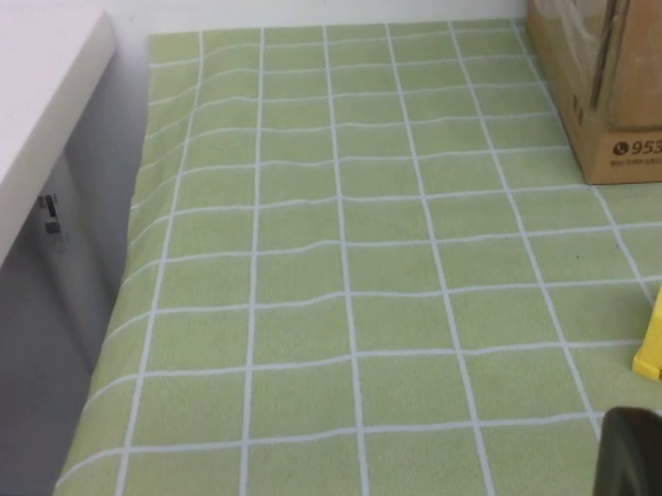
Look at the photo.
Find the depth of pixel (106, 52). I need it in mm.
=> approx. 637 mm
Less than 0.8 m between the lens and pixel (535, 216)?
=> yes
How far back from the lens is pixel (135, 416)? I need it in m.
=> approx. 0.347 m
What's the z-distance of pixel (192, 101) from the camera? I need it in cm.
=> approx. 57.1 cm
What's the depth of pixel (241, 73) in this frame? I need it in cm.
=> approx. 59.1 cm
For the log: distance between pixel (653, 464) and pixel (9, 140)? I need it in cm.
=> approx. 48.4 cm
